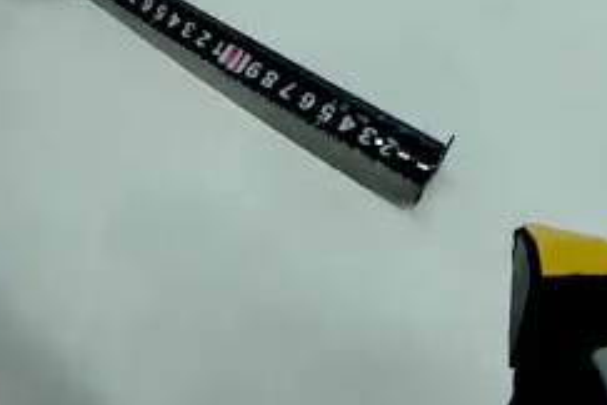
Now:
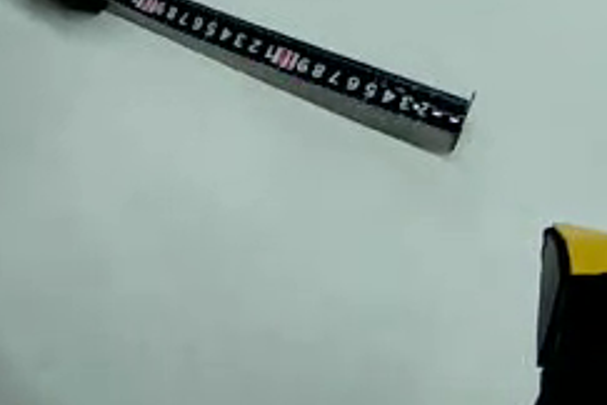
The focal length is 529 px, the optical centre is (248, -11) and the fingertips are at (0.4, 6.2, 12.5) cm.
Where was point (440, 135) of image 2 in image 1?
[401, 184]
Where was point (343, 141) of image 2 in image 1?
[291, 166]
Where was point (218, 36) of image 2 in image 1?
[166, 22]
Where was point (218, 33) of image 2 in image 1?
[167, 19]
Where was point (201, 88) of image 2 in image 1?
[137, 79]
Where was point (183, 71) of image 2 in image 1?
[123, 56]
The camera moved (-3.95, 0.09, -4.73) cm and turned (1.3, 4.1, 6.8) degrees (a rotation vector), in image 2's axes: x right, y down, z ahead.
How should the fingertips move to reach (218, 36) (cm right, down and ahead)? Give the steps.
In image 1: (166, 22)
Lens distortion: small
Corrected for the turn = (166, 22) rotated by (-1.3, -4.1, -6.8) degrees = (132, 46)
Disparity in x = 132 − 218 = -86 px
Pixels from centre = 132 − 248 = -116 px
Depth = (focal length × move right − pixels from centre × move ahead) / disparity = (529 × (-3.95) − (-116) × (-4.73)) / (-86) = (-2089.55 − 548.68) / (-86) = -2638.23 / (-86) = 30.7 cm
Right of the camera = (x − centre x) × depth / focal length = (218 − 248) × 30.7 / 529 = -1.7 cm
Down from the camera = (y − centre y) × depth / focal length = (36 − (-11)) × 30.7 / 529 = 2.7 cm
From the fingertips = (right, down, depth) − fingertips = (-1.7, 2.7, 30.7) − (0.4, 6.2, 12.5) = (-2.1, -3.5, 18.2) cm
Would closing now pinch that exact spot? no
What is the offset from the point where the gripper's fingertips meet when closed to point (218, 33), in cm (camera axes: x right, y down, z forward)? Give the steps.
In image 1: (167, 19)
Lens distortion: small
Corrected for the turn = (167, 19) rotated by (-1.3, -4.1, -6.8) degrees = (133, 43)
Disparity in x = 133 − 218 = -85 px
Pixels from centre = 133 − 248 = -115 px
Depth = (focal length × move right − pixels from centre × move ahead) / disparity = (529 × (-3.95) − (-115) × (-4.73)) / (-85) = (-2089.55 − 543.95) / (-85) = -2633.5 / (-85) = 31.0 cm
Right of the camera = (x − centre x) × depth / focal length = (218 − 248) × 31.0 / 529 = -1.8 cm
Down from the camera = (y − centre y) × depth / focal length = (33 − (-11)) × 31.0 / 529 = 2.6 cm
From the fingertips = (right, down, depth) − fingertips = (-1.8, 2.6, 31.0) − (0.4, 6.2, 12.5) = (-2.2, -3.6, 18.5) cm
Would closing now pinch that exact spot? no
